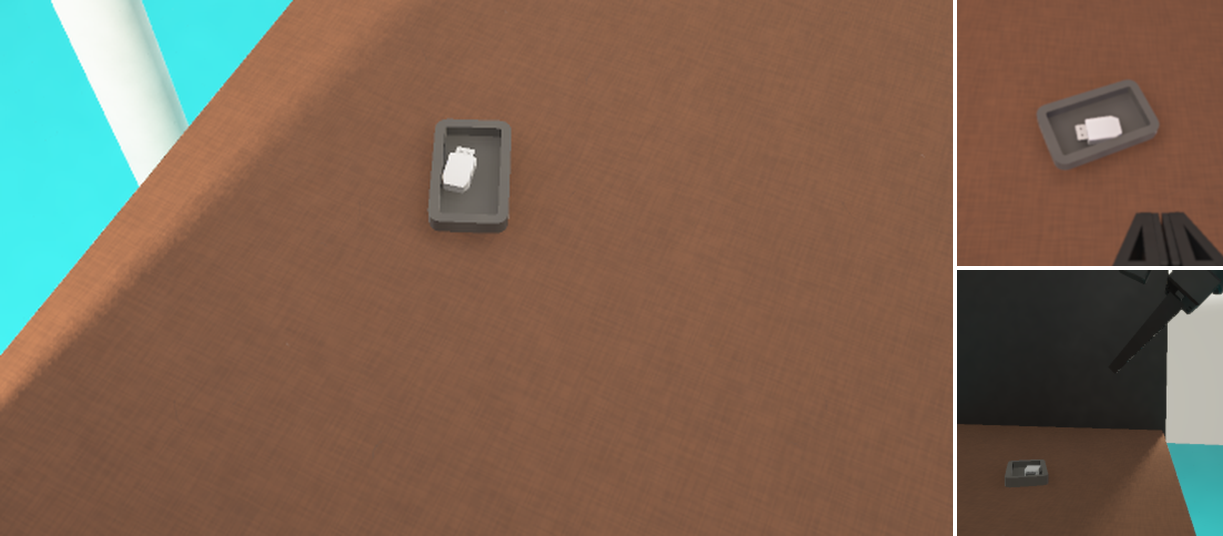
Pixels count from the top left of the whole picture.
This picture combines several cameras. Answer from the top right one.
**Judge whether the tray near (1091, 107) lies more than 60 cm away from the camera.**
no

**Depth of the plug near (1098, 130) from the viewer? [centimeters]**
30.2 cm

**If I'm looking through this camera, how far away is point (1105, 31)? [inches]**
14.7 in

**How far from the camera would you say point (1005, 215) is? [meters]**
0.279 m

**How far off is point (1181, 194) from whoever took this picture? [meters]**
0.293 m

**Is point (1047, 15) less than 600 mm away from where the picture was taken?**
yes

